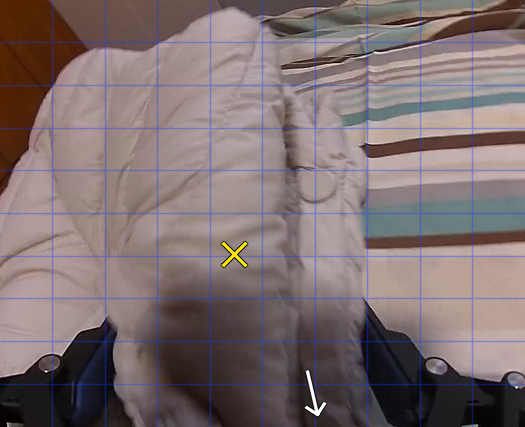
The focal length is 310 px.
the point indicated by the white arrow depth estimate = 8 cm
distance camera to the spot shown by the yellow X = 8 cm
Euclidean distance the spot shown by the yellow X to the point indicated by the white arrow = 6 cm
